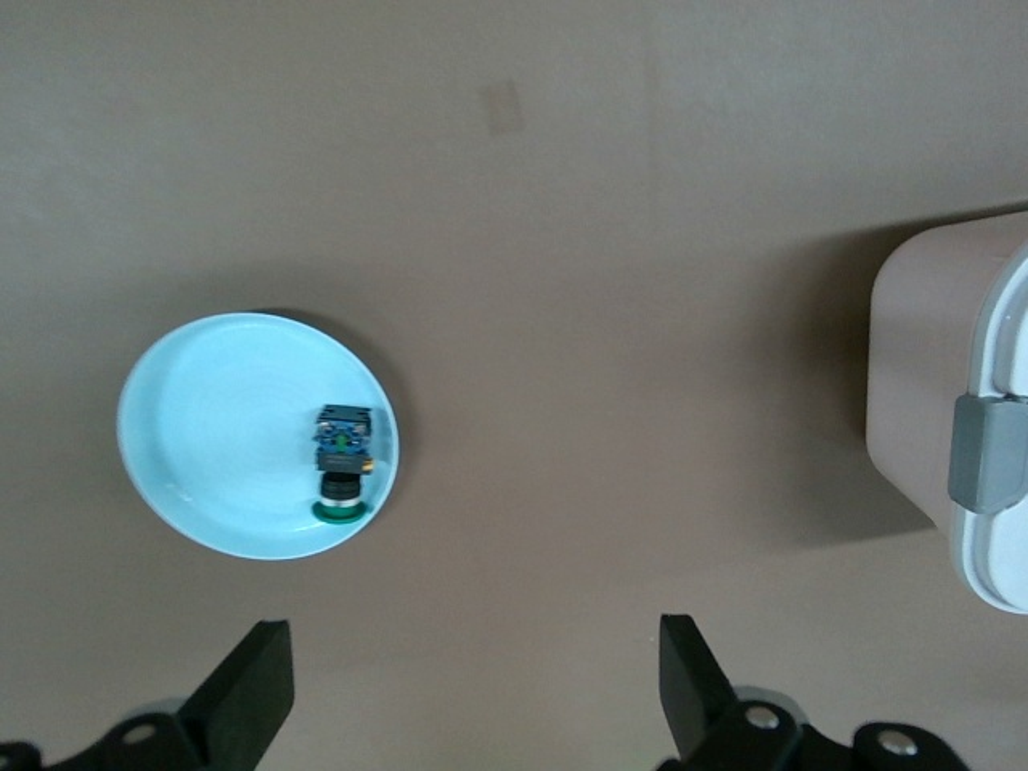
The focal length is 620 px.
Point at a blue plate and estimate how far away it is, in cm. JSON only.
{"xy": [219, 405], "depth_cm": 43.3}
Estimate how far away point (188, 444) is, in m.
0.439
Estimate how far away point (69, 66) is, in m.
0.360
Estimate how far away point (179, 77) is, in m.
0.366
